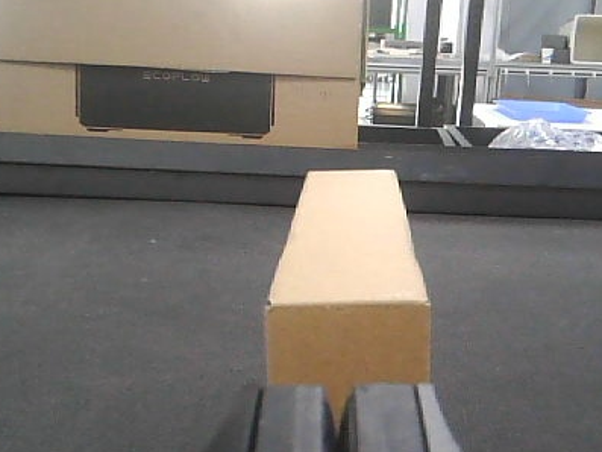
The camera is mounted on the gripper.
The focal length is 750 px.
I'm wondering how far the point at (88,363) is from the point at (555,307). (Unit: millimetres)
395 mm.
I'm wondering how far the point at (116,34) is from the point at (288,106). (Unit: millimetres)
237 mm.
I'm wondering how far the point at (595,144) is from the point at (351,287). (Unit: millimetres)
1594 mm.
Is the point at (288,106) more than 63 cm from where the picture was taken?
Yes.
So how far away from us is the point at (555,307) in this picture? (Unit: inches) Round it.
26 in.
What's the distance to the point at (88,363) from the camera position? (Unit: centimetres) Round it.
53 cm.
